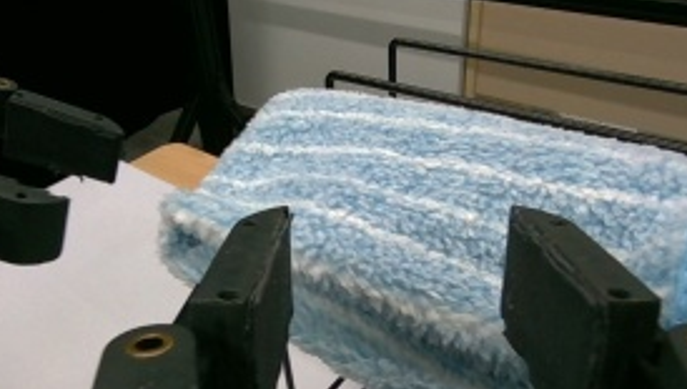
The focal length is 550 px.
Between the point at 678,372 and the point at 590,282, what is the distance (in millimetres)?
15

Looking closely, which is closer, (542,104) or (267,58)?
(542,104)

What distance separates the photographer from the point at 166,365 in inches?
2.47

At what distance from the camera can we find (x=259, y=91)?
207.1cm

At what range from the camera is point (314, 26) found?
5.788 ft

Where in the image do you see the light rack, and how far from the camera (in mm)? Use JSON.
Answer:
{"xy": [625, 111], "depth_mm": 1324}

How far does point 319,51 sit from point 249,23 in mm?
311

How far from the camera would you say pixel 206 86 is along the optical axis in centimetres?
169.9

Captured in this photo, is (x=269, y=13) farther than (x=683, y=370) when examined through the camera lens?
Yes

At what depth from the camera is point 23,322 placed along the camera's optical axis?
49.3 cm

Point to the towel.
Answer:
[450, 214]

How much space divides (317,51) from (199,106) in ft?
1.38

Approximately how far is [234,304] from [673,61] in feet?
4.59

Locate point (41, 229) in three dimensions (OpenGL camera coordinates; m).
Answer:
(-0.089, -0.010, -0.161)

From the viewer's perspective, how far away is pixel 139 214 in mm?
628

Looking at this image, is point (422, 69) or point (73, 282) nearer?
point (73, 282)

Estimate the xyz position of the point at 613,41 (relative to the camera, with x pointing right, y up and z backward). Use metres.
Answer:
(0.630, 0.357, -1.269)

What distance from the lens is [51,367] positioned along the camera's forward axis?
17.61 inches

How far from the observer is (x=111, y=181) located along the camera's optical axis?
21.3 centimetres
